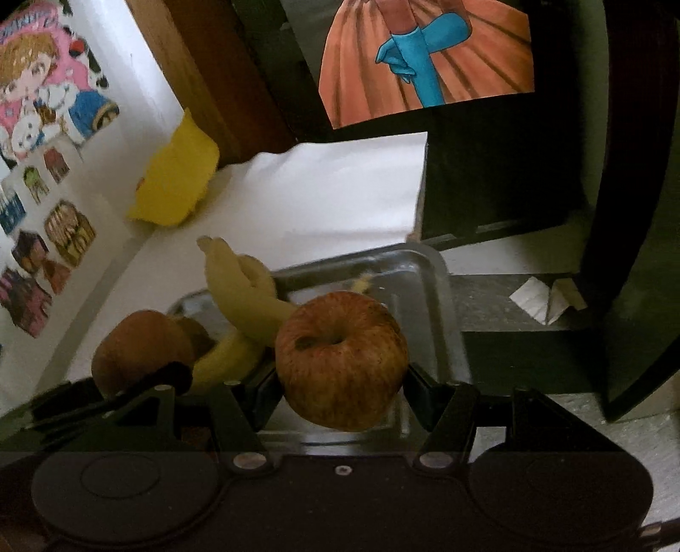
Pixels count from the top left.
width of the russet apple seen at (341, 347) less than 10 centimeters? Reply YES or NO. YES.
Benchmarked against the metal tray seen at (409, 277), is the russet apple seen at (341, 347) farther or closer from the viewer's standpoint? closer
